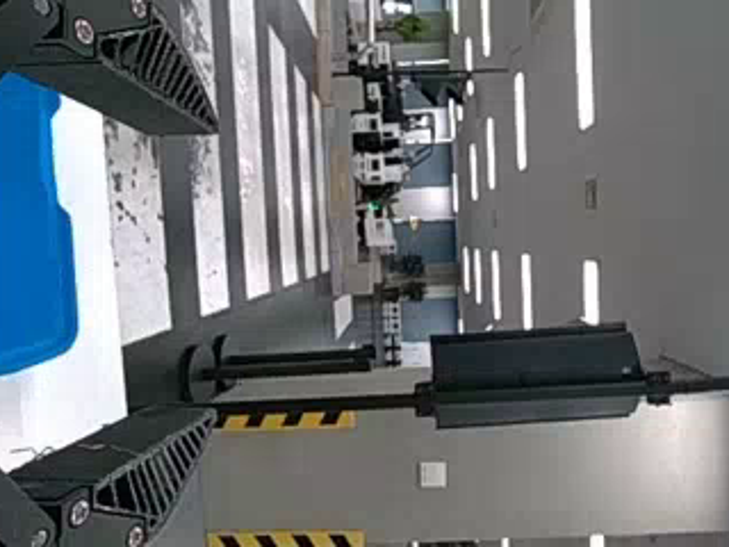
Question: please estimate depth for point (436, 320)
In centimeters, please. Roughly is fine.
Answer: 1245 cm

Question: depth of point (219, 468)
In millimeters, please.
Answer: 2507 mm

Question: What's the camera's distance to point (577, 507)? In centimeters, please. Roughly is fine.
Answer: 234 cm

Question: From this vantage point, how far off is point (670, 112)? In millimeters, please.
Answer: 2824 mm

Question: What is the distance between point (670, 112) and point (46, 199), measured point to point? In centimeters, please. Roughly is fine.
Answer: 332 cm

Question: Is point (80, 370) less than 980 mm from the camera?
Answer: yep

